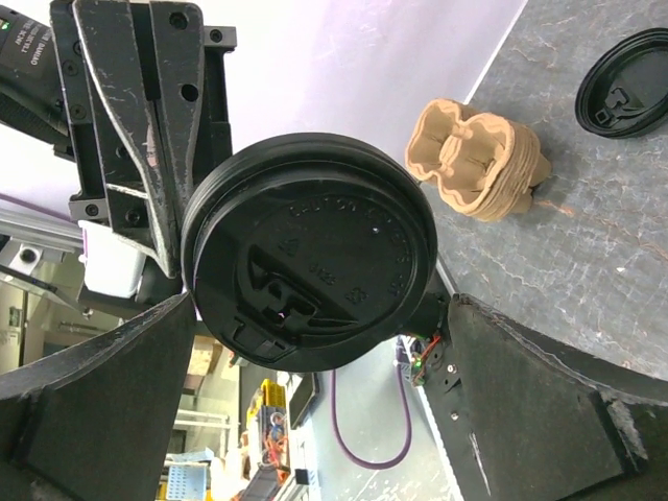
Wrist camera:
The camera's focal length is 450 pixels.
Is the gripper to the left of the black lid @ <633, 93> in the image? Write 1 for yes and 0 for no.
1

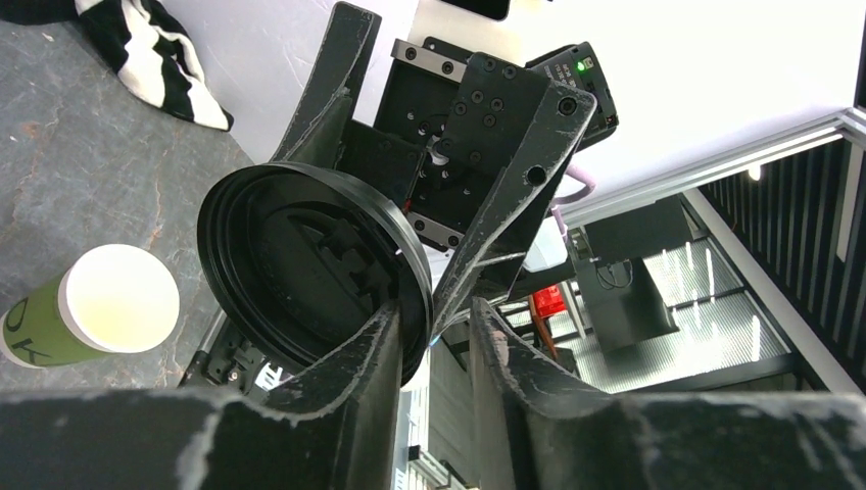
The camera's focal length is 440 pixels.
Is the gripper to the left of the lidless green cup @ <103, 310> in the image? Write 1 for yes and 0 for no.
0

